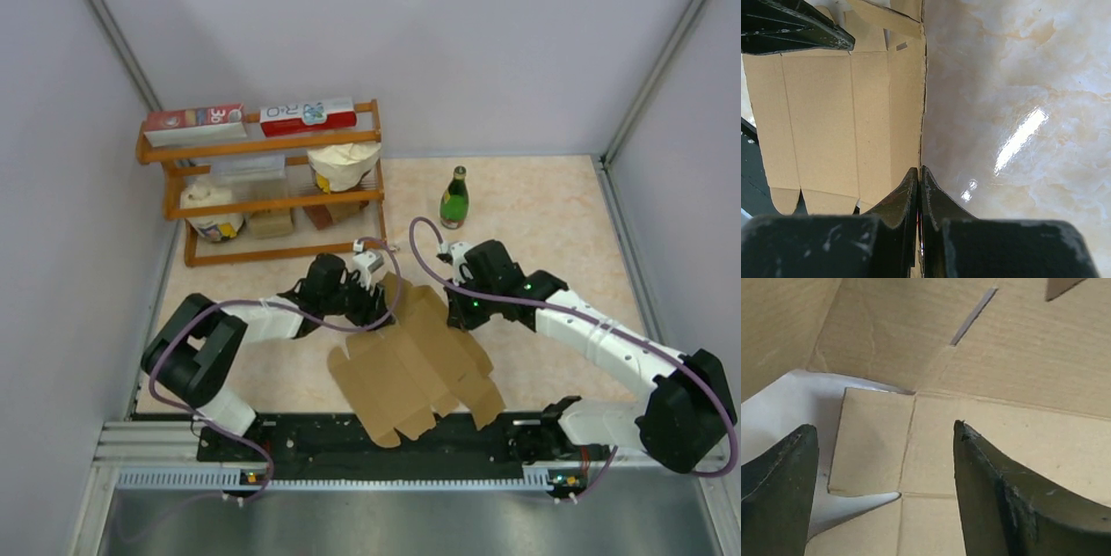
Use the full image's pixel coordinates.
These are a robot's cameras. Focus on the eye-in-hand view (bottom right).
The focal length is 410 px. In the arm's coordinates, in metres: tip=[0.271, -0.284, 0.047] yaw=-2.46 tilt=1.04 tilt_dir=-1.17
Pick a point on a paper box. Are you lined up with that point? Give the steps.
Paper box: at (1043, 362)
Spot straight below the gripper: (856, 433)
Gap right in the image ≈ 0.081 m
Gap up in the image ≈ 0.031 m
Image right, in the arm's axes = (cos(yaw), sin(yaw)) = (cos(-2.46), sin(-2.46)) = (-0.777, -0.630)
Image up, in the arm's axes = (-sin(yaw), cos(yaw)) = (0.630, -0.777)
Move = gap right * image right + gap up * image up = 0.081 * (-0.777, -0.630) + 0.031 * (0.630, -0.777) = (-0.043, -0.075) m
New position = tip + move = (0.271, -0.284) + (-0.043, -0.075) = (0.228, -0.359) m
Distance to move = sqrt((-0.043)^2 + (-0.075)^2) = 0.086 m
Lined up (within 0.02 m)? 0.086 >= 0.02, so no
